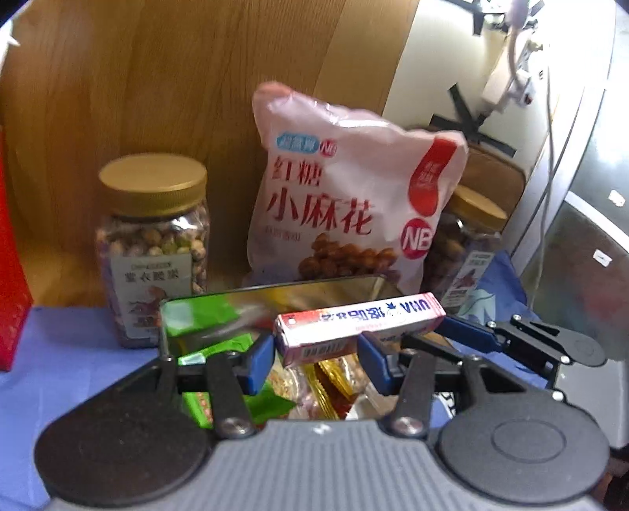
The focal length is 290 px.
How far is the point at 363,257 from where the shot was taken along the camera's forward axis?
280 millimetres

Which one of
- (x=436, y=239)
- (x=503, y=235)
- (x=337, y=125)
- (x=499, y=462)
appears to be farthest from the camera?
(x=503, y=235)

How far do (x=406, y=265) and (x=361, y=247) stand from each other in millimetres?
59

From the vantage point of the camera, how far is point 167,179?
0.184 meters

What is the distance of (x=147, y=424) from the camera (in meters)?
0.054

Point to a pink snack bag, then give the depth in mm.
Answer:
(346, 204), 255 mm

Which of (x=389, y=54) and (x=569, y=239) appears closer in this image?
(x=389, y=54)

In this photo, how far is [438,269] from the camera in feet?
1.167

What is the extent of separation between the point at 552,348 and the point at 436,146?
0.224 meters

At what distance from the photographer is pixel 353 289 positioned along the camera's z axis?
0.898ft

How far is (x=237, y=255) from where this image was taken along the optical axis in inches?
12.82

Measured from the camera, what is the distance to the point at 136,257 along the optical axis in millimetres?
182

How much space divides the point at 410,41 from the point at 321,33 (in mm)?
112

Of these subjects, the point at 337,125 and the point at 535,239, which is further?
the point at 535,239

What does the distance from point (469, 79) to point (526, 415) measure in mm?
413

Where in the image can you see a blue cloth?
(59, 354)

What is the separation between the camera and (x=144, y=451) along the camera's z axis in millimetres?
45

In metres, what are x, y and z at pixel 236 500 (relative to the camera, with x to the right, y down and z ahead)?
(-0.015, 0.041, 0.038)

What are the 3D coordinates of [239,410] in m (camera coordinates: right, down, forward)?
(-0.020, 0.035, 0.065)

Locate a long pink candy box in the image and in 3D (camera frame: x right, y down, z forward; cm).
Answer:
(354,322), at (1.8, 2.9, 16.0)
